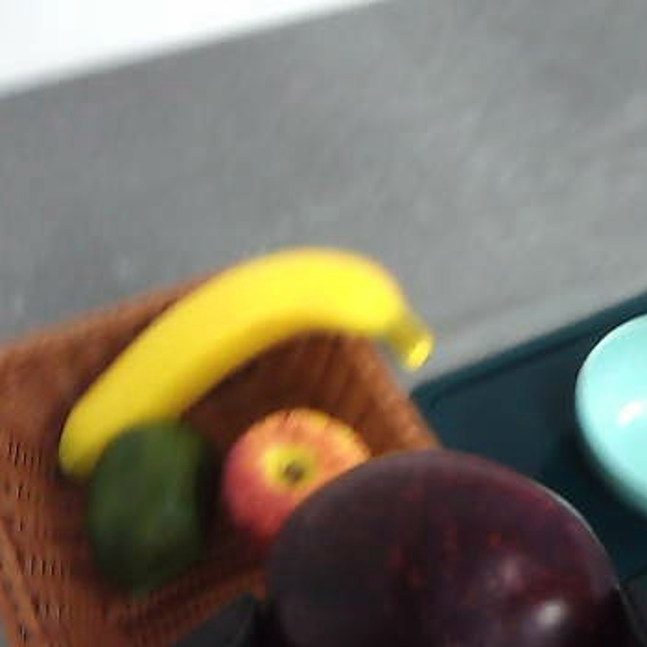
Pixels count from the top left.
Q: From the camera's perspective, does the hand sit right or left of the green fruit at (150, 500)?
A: right
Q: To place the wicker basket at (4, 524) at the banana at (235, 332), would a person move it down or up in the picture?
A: up
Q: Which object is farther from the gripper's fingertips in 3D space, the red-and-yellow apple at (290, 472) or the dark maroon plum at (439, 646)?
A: red-and-yellow apple
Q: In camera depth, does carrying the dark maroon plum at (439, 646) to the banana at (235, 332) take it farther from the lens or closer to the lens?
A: farther
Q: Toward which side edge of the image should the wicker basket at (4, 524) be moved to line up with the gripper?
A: right
